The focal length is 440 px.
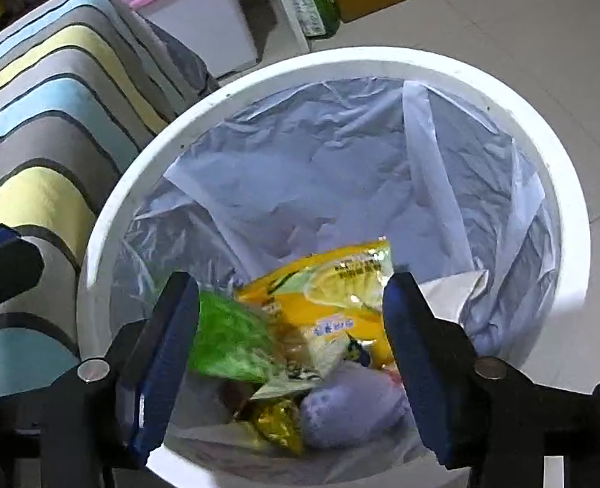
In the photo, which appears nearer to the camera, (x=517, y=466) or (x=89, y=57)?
(x=517, y=466)

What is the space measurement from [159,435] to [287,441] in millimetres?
161

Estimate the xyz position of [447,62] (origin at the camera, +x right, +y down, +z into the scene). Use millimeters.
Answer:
(79, -93, 210)

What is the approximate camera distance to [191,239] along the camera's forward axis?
0.28 meters

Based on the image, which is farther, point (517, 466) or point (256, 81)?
point (256, 81)

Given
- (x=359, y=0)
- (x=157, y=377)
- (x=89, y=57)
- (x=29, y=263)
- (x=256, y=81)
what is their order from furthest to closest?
1. (x=359, y=0)
2. (x=89, y=57)
3. (x=256, y=81)
4. (x=29, y=263)
5. (x=157, y=377)

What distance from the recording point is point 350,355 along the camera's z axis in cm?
25.8

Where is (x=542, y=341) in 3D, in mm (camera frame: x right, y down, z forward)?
(81, 36, 131)

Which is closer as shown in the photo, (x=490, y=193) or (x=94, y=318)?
(x=94, y=318)

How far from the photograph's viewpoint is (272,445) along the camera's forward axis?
0.739 feet

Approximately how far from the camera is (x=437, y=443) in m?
0.07

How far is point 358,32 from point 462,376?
1130 millimetres

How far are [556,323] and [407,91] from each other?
0.16 meters

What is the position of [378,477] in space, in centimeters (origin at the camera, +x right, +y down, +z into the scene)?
(2.5, 7.5, 12.6)

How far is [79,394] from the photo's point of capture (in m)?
0.07

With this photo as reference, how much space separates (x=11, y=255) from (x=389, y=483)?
0.475 ft

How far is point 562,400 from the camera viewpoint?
0.240 feet

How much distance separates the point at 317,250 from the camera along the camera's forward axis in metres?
0.34

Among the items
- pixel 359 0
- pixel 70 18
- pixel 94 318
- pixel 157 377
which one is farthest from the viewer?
pixel 359 0

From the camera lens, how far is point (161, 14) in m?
0.89

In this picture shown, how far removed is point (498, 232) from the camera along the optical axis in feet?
0.79

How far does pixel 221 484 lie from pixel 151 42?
505 millimetres

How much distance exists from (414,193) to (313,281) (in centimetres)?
9.1
